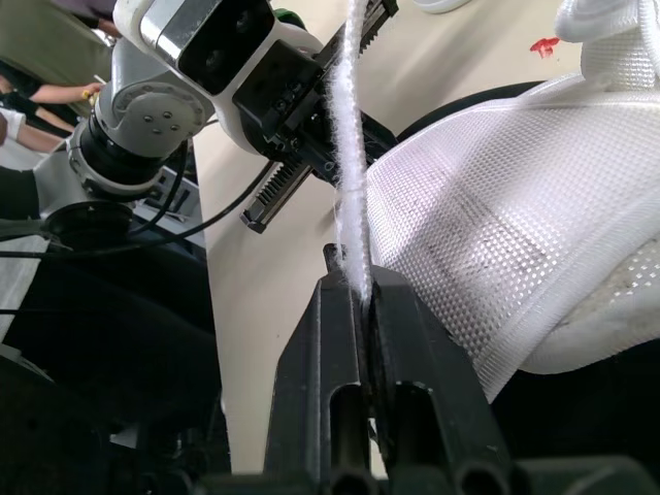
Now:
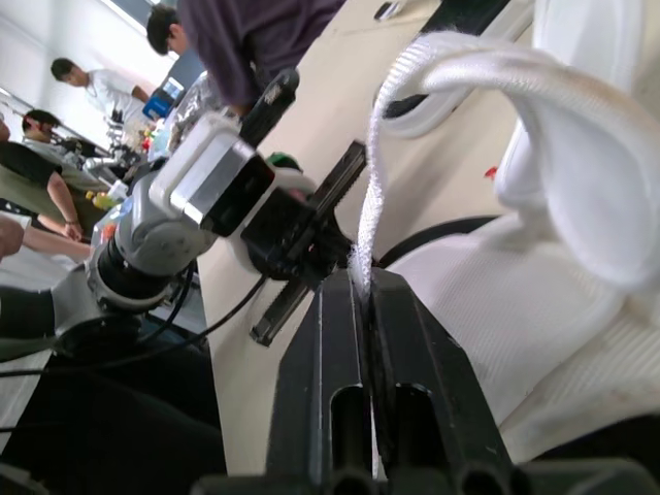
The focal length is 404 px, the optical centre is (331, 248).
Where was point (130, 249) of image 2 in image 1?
[111, 122]
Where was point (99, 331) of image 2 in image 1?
[86, 216]
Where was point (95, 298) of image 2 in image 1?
[79, 180]
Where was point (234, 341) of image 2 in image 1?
[230, 238]
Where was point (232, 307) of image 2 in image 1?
[229, 203]
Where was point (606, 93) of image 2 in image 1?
out of view
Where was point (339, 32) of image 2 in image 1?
out of view
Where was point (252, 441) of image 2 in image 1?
[243, 335]
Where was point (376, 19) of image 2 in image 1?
out of view
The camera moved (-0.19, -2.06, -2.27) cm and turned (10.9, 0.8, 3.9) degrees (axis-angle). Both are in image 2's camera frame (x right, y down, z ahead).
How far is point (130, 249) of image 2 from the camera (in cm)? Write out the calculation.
Same point in image 1: (111, 122)
Lens distortion: small
With the camera's turn undone = (111, 122) rotated by (-10.9, -0.8, -3.9) degrees = (106, 217)
Shift in y = 217 − 249 = -32 px
Pixels from centre = 217 − 248 = -31 px
Depth = (focal length × move down − pixels from centre × move ahead) / shift = (404 × (-2.06) − (-31) × (-2.27)) / (-32) = (-832.24 − 70.37) / (-32) = -902.61 / (-32) = 28.2 cm
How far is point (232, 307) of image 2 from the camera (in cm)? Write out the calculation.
Same point in image 1: (229, 203)
Lens distortion: small
With the camera's turn undone = (229, 203) rotated by (-10.9, -0.8, -3.9) degrees = (223, 287)
Shift in y = 287 − 307 = -20 px
Pixels from centre = 287 − 248 = 39 px
Depth = (focal length × move down − pixels from centre × move ahead) / shift = (404 × (-2.06) − 39 × (-2.27)) / (-20) = (-832.24 − (-88.53)) / (-20) = -743.71 / (-20) = 37.2 cm
